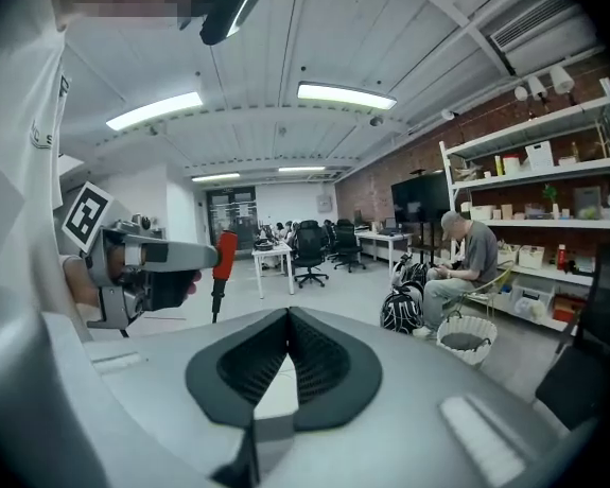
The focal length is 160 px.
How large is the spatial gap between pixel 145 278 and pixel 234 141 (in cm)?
350.8

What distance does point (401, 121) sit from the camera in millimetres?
2358

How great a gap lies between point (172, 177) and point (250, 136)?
219.8cm

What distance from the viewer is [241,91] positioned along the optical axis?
4.645ft

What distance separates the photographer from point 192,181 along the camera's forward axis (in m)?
3.976

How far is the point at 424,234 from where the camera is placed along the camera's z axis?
2556mm

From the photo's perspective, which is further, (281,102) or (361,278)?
(361,278)

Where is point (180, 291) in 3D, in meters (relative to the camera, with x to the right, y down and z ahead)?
(-0.153, 0.062, 0.165)

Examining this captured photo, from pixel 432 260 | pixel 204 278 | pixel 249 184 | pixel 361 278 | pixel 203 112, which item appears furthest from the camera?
pixel 249 184

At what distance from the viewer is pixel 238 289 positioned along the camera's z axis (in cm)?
296.0

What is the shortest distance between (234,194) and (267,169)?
4.918 ft

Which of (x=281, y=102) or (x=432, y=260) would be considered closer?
(x=281, y=102)

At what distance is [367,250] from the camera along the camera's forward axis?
14.460ft

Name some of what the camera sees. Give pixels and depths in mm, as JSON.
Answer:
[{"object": "screwdriver", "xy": [225, 261], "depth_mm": 174}]

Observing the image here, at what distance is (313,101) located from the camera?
183.0cm

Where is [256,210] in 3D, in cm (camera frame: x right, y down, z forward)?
(-160.5, -109.6, 505.2)

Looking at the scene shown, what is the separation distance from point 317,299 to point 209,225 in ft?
14.593

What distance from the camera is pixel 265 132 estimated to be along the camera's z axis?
2.531 meters
